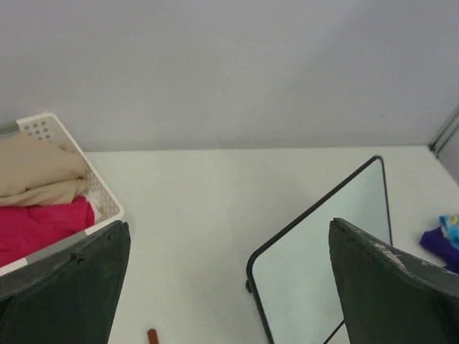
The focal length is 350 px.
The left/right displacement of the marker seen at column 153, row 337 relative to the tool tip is 10.7 centimeters to the left.
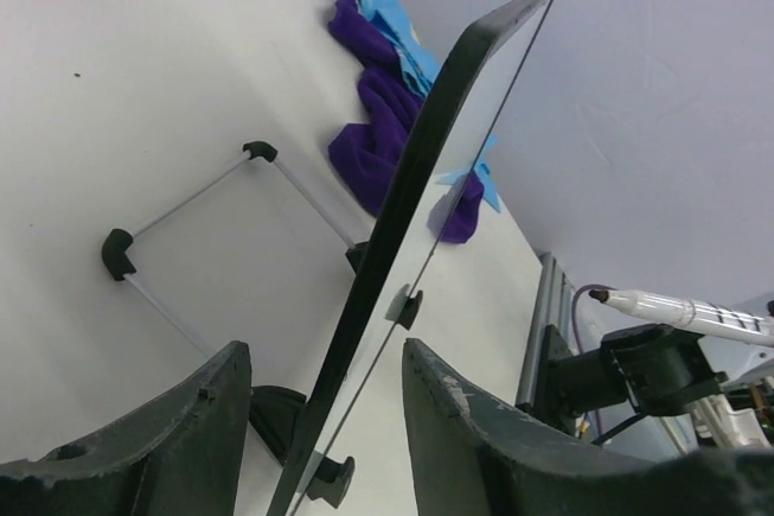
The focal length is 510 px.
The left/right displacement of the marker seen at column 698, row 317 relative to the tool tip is 11.4 centimeters to the right.
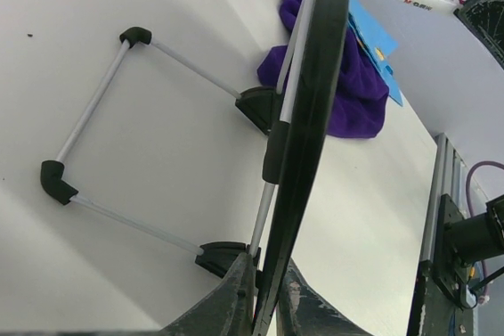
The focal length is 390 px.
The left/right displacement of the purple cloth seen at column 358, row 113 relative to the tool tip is 11.7 centimeters to the right.
